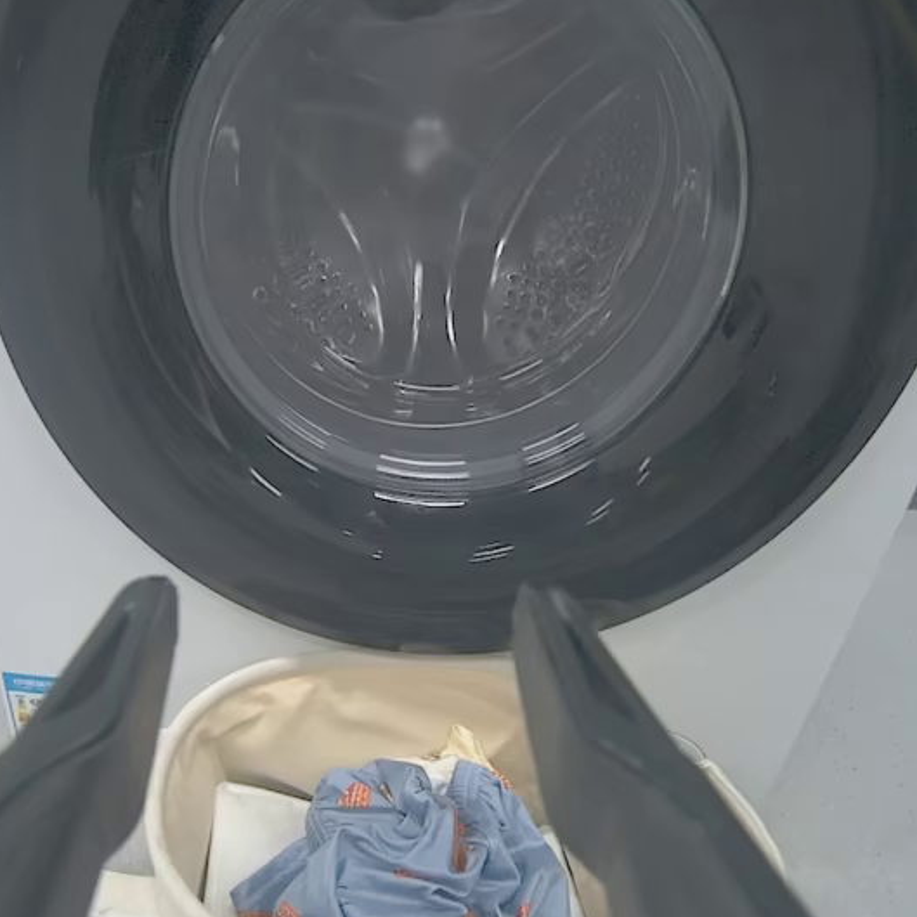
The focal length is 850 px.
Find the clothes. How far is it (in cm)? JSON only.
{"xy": [401, 897], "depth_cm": 45.0}
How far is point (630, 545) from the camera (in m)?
0.51
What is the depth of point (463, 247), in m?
0.48
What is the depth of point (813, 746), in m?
0.81
